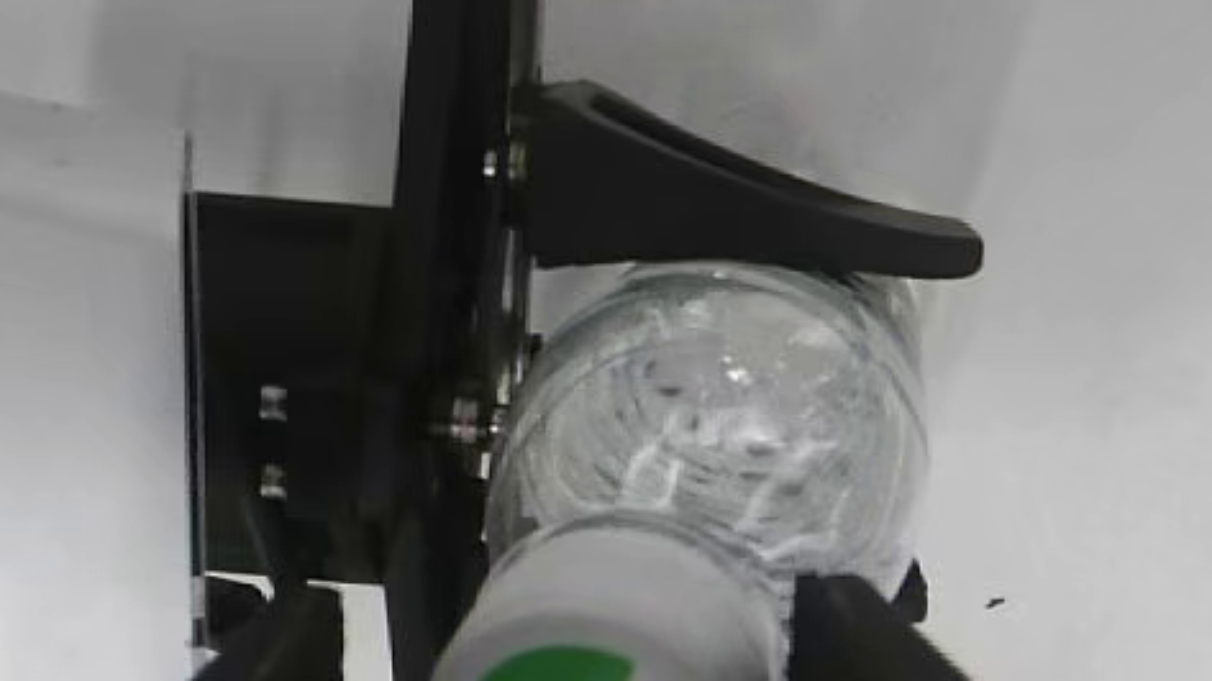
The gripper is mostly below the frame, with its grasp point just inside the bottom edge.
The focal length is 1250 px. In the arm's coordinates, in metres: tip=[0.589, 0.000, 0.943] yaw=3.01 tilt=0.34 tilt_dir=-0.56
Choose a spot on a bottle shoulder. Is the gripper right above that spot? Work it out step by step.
Bottle shoulder: at (716, 421)
Spot straight below the gripper: (568, 672)
Gap right in the picture ≈ 0.006 m
Gap up in the picture ≈ 0.011 m
Picture right, in the arm's axes = (cos(yaw), sin(yaw)) = (cos(3.01), sin(3.01)) = (-0.991, 0.131)
Picture up, in the arm's axes = (-sin(yaw), cos(yaw)) = (-0.131, -0.991)
Move = gap right × picture right + gap up × picture up = 0.006 × (-0.991, 0.131) + 0.011 × (-0.131, -0.991) = (-0.007, -0.010) m
Goal = tip + move = (0.589, 0.000) + (-0.007, -0.010) = (0.582, -0.010) m
Distance to move = √((-0.007)² + (-0.010)²) = 0.012 m
Lined up (within 0.02 m)? 0.012 < 0.02, so yes
